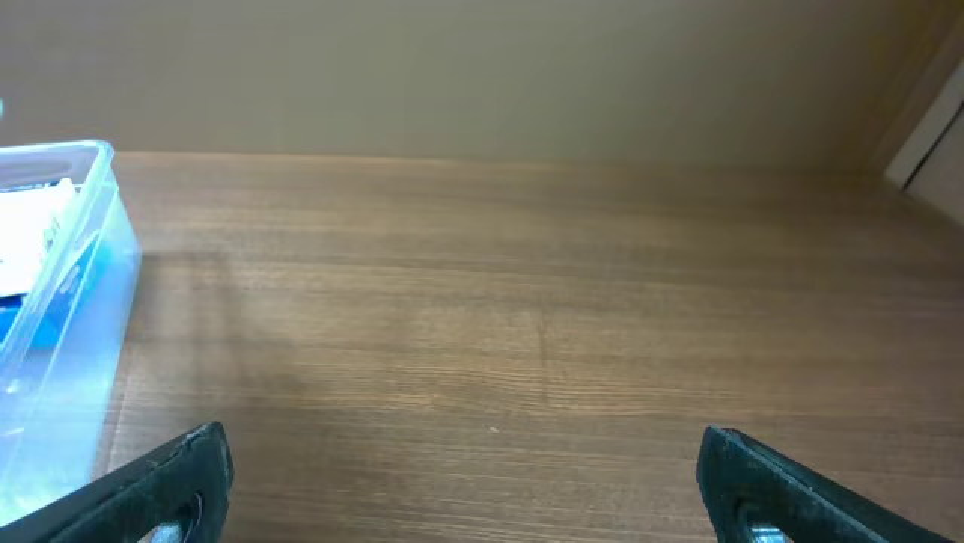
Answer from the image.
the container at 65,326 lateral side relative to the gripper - left
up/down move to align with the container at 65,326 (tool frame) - down: 6.3 centimetres
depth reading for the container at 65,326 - 25.6 centimetres
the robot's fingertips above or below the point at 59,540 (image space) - above
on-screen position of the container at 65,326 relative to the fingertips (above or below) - above
